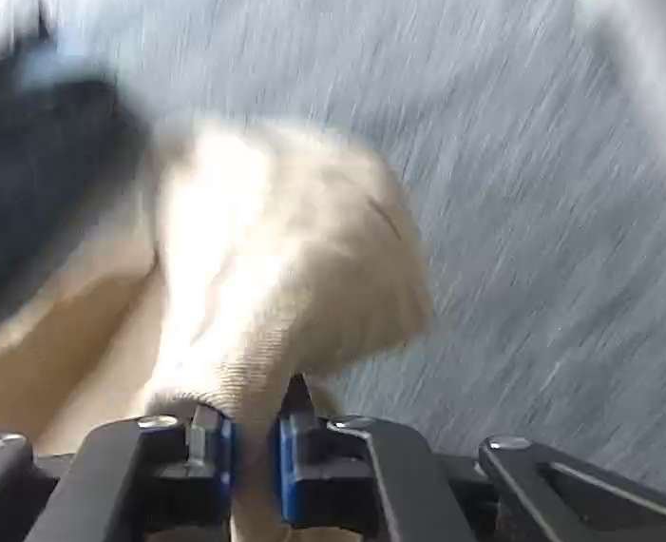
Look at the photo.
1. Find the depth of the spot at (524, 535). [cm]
7.7 cm.
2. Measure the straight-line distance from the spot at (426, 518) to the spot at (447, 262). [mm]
196 mm or so.
